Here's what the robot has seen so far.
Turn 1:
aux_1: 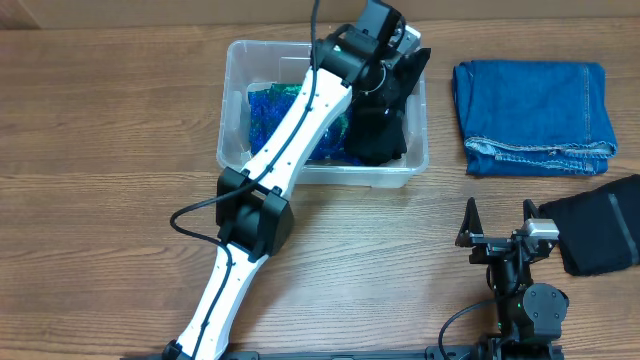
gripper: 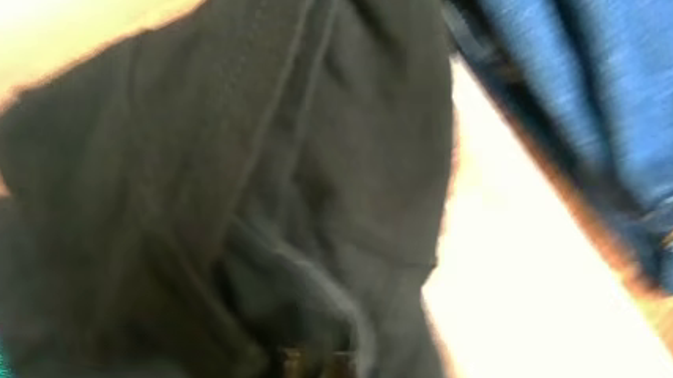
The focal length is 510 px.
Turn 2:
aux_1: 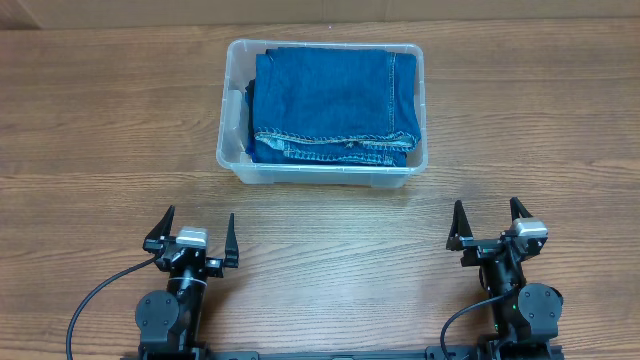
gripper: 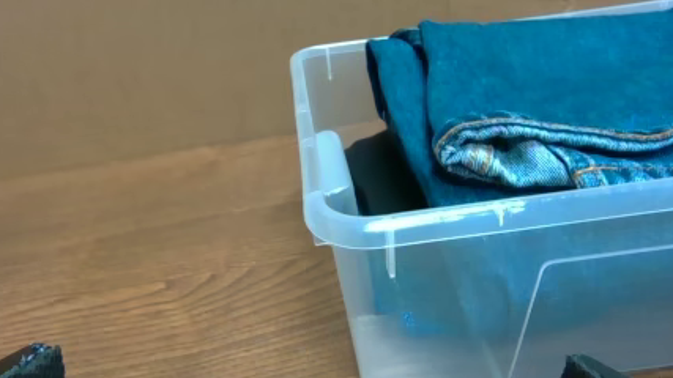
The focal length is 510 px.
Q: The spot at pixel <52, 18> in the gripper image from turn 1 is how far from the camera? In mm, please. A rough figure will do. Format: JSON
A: {"result_mm": 225}
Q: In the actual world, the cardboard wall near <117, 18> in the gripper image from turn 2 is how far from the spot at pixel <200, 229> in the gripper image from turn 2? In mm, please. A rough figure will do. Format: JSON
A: {"result_mm": 249}
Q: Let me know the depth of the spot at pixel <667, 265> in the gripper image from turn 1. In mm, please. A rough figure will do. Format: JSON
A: {"result_mm": 267}
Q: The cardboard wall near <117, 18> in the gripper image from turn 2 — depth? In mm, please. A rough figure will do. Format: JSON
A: {"result_mm": 519}
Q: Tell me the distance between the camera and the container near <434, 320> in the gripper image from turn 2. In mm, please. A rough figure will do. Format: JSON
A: {"result_mm": 234}
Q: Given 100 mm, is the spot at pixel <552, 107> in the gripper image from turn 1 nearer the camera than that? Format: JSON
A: {"result": false}
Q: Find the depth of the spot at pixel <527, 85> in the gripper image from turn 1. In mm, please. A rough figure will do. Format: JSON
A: {"result_mm": 255}
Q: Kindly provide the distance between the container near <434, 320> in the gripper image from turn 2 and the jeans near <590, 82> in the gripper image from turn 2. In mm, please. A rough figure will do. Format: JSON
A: {"result_mm": 170}
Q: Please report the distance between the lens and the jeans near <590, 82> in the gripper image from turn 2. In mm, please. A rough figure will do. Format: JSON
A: {"result_mm": 300}
